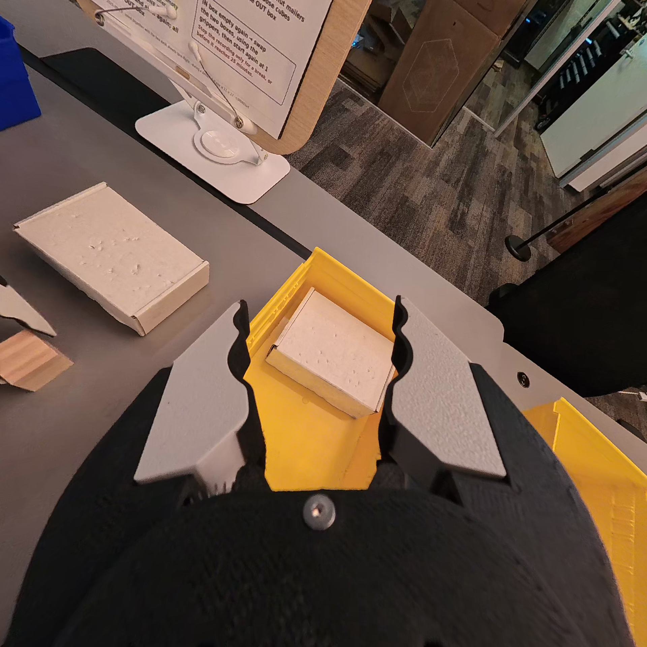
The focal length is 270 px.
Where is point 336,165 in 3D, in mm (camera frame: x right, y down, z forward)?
(83, -1035, 1779)

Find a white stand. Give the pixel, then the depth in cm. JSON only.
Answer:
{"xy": [213, 150], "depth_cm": 47.1}

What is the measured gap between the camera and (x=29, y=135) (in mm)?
375

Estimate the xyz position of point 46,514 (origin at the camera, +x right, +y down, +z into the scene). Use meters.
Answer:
(-0.249, 0.171, 0.244)

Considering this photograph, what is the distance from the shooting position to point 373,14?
2.329 meters

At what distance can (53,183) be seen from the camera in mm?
361

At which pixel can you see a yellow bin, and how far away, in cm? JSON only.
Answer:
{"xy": [315, 441], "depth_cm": 35.0}

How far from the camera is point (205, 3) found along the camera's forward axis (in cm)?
29.1

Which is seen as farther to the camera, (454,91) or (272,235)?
(454,91)

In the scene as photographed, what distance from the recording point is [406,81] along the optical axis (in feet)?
6.852

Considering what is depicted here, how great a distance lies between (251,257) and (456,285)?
160.9 centimetres

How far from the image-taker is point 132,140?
1.417 feet

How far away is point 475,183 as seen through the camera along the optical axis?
2.389 meters

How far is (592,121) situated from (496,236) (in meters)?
2.345

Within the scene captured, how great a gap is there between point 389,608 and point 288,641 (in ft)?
0.048

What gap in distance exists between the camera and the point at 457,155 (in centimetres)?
248.5

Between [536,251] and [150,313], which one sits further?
[536,251]

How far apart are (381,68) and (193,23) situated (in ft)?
9.142

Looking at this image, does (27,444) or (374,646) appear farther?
(27,444)

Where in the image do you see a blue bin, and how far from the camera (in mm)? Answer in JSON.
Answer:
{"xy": [14, 80], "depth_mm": 341}
